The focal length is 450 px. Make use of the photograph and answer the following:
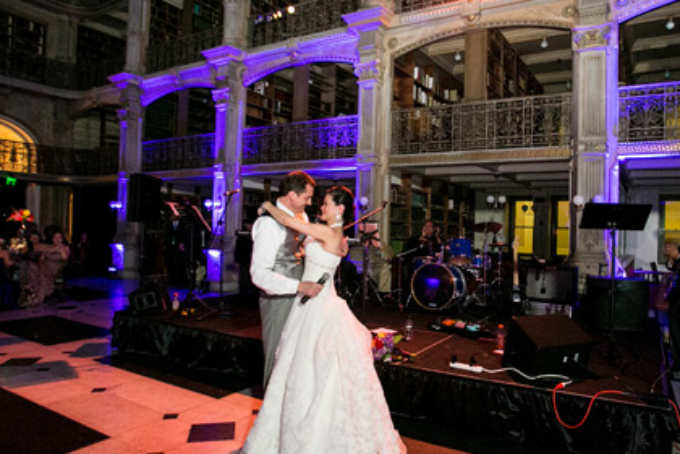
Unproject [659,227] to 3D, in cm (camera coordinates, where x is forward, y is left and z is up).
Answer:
(1030, -772, -2)

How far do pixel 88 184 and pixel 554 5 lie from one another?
49.7ft

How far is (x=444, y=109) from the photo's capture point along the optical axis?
29.9ft

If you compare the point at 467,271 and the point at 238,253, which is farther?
the point at 238,253

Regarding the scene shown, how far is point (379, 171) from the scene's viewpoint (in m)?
9.32

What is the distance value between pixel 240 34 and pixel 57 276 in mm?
7010

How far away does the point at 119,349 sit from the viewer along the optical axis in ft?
20.3

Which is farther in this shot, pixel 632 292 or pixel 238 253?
pixel 238 253

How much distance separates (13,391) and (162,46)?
457 inches

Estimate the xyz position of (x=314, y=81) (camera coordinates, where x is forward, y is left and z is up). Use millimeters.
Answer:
(12822, 659, 4062)

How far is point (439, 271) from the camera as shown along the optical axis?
23.4ft

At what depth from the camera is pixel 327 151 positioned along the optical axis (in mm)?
10469

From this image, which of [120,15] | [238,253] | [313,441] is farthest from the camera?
[120,15]

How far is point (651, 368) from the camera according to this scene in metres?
3.92

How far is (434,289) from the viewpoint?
7170 mm

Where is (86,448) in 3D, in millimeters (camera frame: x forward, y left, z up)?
(3396, 1792, -1579)

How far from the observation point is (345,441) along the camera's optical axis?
2736 mm

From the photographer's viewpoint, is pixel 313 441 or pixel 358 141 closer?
pixel 313 441

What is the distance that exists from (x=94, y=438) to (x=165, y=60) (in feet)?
40.8

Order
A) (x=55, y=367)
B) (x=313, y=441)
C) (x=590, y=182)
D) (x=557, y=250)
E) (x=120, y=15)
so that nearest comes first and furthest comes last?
(x=313, y=441) < (x=55, y=367) < (x=590, y=182) < (x=557, y=250) < (x=120, y=15)

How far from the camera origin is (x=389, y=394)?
3996 mm

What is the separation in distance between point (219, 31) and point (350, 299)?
919 cm

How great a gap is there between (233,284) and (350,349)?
30.7 feet
